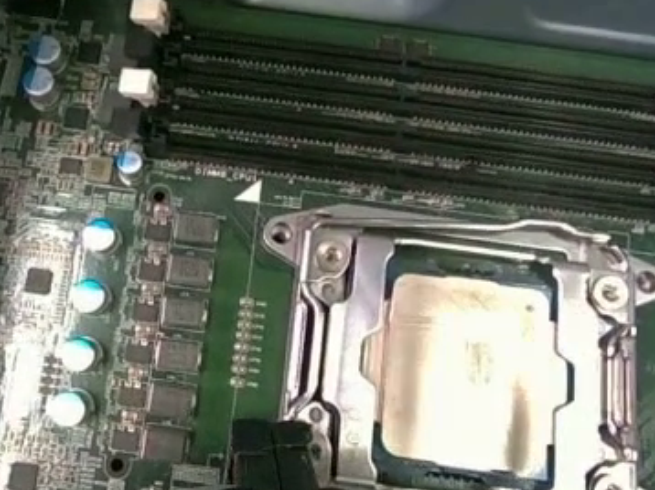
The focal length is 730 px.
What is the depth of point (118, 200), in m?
0.188
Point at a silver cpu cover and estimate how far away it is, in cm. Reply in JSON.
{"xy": [465, 359], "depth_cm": 17.1}
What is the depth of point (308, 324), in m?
0.176
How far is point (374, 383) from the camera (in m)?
0.170
